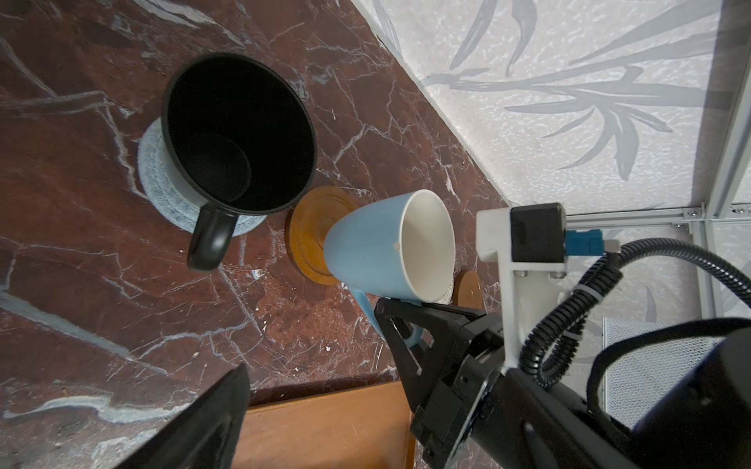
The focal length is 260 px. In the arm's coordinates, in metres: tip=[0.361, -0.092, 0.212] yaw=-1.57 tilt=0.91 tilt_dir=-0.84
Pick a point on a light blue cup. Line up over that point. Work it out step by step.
Light blue cup: pixel (366, 247)
Spot straight below the gripper: (214, 310)
Error right in the picture ≈ 0.071 m
Error up in the picture ≈ 0.051 m
Picture right, in the arm's axes = (cos(yaw), sin(yaw)) = (cos(-1.57), sin(-1.57)) = (0.001, -1.000)
Picture up, in the arm's axes = (-sin(yaw), cos(yaw)) = (1.000, 0.001)
Move = error right * picture right + error up * picture up = 0.071 * (0.001, -1.000) + 0.051 * (1.000, 0.001) = (0.051, -0.071) m
Target = tip + move = (0.361, -0.092) + (0.051, -0.071) = (0.412, -0.163) m
Length of the move = sqrt(0.051^2 + (-0.071)^2) = 0.087 m
Lined up already (within 0.02 m)? 0.087 >= 0.02, so no
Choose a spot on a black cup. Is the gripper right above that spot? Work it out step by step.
Black cup: pixel (239, 133)
Spot straight below the gripper: (214, 310)
Error right in the picture ≈ 0.004 m
Error up in the picture ≈ 0.144 m
Picture right, in the arm's axes = (cos(yaw), sin(yaw)) = (cos(-1.57), sin(-1.57)) = (0.001, -1.000)
Picture up, in the arm's axes = (-sin(yaw), cos(yaw)) = (1.000, 0.001)
Move = error right * picture right + error up * picture up = 0.004 * (0.001, -1.000) + 0.144 * (1.000, 0.001) = (0.144, -0.004) m
Target = tip + move = (0.361, -0.092) + (0.144, -0.004) = (0.505, -0.096) m
Length of the move = sqrt(0.144^2 + (-0.004)^2) = 0.144 m
Lined up (within 0.02 m)? 0.144 >= 0.02, so no
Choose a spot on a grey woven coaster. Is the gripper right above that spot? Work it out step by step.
Grey woven coaster: pixel (159, 182)
Spot straight below the gripper: (214, 310)
Error right in the picture ≈ -0.046 m
Error up in the picture ≈ 0.100 m
Picture right, in the arm's axes = (cos(yaw), sin(yaw)) = (cos(-1.57), sin(-1.57)) = (0.001, -1.000)
Picture up, in the arm's axes = (-sin(yaw), cos(yaw)) = (1.000, 0.001)
Move = error right * picture right + error up * picture up = -0.046 * (0.001, -1.000) + 0.100 * (1.000, 0.001) = (0.100, 0.046) m
Target = tip + move = (0.361, -0.092) + (0.100, 0.046) = (0.461, -0.046) m
Length of the move = sqrt(0.100^2 + 0.046^2) = 0.110 m
Lined up (within 0.02 m)? 0.110 >= 0.02, so no
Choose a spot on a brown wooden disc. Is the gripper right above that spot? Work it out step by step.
Brown wooden disc: pixel (309, 227)
Spot straight below the gripper: (214, 310)
Error right in the picture ≈ 0.088 m
Error up in the picture ≈ 0.076 m
Picture right, in the arm's axes = (cos(yaw), sin(yaw)) = (cos(-1.57), sin(-1.57)) = (0.001, -1.000)
Picture up, in the arm's axes = (-sin(yaw), cos(yaw)) = (1.000, 0.001)
Move = error right * picture right + error up * picture up = 0.088 * (0.001, -1.000) + 0.076 * (1.000, 0.001) = (0.076, -0.088) m
Target = tip + move = (0.361, -0.092) + (0.076, -0.088) = (0.437, -0.180) m
Length of the move = sqrt(0.076^2 + (-0.088)^2) = 0.116 m
Lined up (within 0.02 m)? 0.116 >= 0.02, so no
